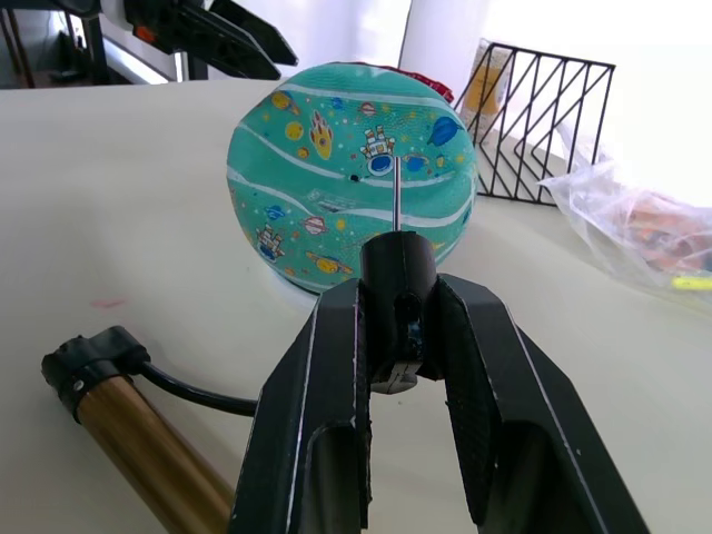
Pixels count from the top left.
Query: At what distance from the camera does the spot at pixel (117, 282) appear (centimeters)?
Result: 30.7
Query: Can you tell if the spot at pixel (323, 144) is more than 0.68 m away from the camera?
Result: No
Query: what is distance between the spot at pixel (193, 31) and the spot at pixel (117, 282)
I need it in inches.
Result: 7.3
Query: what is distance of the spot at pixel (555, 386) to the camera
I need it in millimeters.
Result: 65
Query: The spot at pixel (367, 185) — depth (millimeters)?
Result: 275
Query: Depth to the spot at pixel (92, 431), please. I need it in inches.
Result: 7.9
